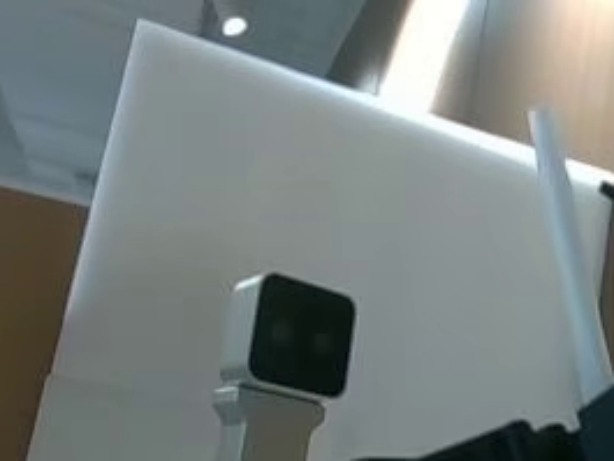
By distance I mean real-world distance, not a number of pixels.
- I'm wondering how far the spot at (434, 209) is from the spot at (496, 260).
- around 8.1 centimeters
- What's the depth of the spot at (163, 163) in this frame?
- around 84.8 centimeters
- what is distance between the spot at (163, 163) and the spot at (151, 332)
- around 14.9 centimeters
